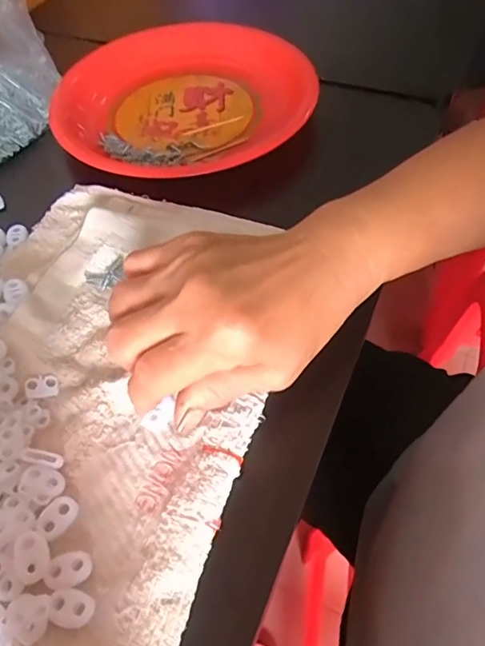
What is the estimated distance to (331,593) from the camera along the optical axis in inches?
34.50

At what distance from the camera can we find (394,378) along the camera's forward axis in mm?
562

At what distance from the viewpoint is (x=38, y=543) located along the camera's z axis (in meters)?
0.24

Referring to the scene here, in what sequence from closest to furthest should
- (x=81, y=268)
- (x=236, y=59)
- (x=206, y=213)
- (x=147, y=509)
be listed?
(x=147, y=509), (x=81, y=268), (x=206, y=213), (x=236, y=59)

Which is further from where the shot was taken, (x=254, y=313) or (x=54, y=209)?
(x=54, y=209)

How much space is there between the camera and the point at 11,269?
0.36 m

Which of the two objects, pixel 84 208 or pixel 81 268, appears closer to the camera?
pixel 81 268

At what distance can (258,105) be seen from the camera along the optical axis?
1.488 feet

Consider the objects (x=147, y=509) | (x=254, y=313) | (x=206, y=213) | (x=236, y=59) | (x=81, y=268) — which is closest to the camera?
(x=254, y=313)

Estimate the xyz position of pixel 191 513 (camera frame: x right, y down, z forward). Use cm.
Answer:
(-2.5, 9.3, 24.6)

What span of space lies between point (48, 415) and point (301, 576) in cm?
76.8

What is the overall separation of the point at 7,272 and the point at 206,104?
0.24 metres

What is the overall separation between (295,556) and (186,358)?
821 mm

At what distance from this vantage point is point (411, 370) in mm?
565

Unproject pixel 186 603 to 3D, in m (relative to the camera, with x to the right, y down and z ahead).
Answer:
(-0.026, 0.128, 0.231)

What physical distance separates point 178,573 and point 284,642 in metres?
0.75

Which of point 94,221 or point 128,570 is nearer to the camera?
point 128,570

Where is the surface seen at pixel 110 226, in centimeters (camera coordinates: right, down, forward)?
(-9.4, -6.8, 36.0)

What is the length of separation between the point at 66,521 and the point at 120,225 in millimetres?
199

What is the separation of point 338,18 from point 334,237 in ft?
2.07

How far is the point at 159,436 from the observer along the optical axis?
0.915 ft

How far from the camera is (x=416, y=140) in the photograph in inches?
18.43

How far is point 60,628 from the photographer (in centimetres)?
22.5
